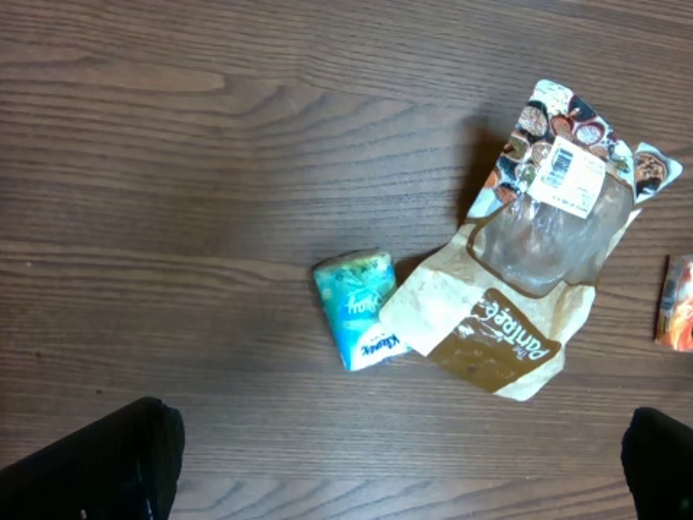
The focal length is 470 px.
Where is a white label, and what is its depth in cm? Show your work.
Position in the image: (565, 187)
Endpoints: (556, 206), (584, 151)
Apparent size = √((584 - 556)² + (206 - 151)²) = 62 px
True size ≈ 3.8 cm
Distance = focal length × true size / apparent size = 470 × 3.8 / 62 = 28.8 cm
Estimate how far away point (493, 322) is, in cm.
30.6
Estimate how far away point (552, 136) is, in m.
0.282
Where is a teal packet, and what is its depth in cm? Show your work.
Position in the image: (357, 282)
Endpoints: (348, 254), (381, 360)
Apparent size = √((381 - 348)² + (360 - 254)²) = 111 px
True size ≈ 7.6 cm
Distance = focal length × true size / apparent size = 470 × 7.6 / 111 = 32.2 cm
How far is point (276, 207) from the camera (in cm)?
32.5
